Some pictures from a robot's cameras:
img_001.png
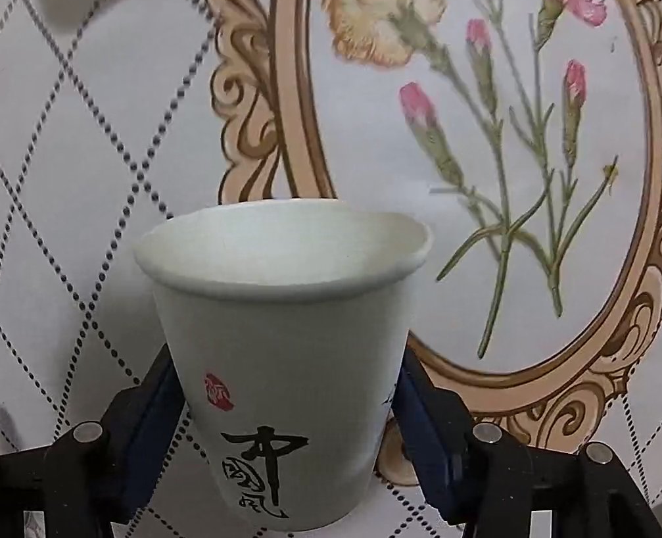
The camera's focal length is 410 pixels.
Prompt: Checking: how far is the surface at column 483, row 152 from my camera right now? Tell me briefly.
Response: 0.097 m from the camera.

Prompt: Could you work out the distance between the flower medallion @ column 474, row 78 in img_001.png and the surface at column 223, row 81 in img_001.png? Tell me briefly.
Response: roughly 0.066 m

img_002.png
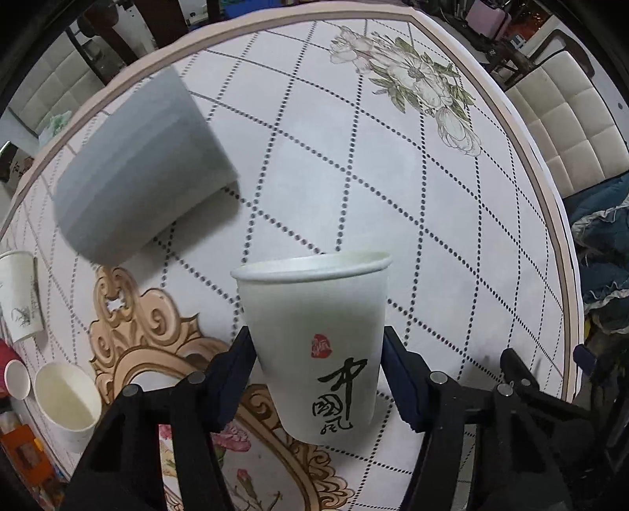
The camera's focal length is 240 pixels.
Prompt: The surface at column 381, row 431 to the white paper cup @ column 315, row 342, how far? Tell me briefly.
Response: Around 0.115 m.

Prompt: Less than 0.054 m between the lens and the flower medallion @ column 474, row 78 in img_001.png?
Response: No.

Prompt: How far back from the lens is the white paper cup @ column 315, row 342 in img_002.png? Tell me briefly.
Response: About 0.077 m.

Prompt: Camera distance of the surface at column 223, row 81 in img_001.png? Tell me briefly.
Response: 0.094 m or so.

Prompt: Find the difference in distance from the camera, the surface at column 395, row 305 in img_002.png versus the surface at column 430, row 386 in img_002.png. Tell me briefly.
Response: About 0.068 m.

